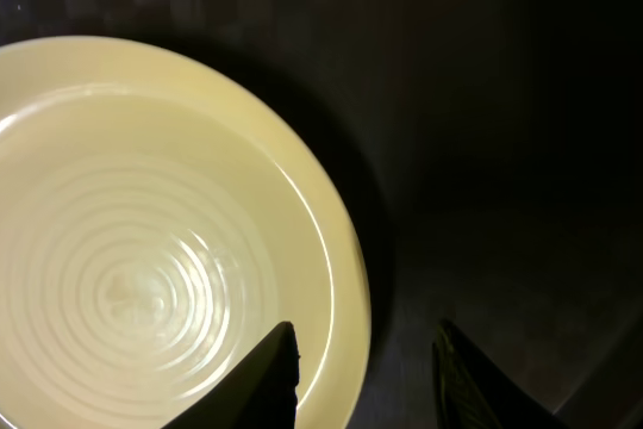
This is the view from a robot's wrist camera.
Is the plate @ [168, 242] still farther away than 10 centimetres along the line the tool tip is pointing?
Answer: no
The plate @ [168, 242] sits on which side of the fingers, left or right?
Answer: My answer: left.
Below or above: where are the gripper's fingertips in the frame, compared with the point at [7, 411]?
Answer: In the frame, the gripper's fingertips are above the point at [7, 411].
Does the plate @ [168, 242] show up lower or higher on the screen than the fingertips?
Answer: In the camera image, the plate @ [168, 242] appears higher than the fingertips.
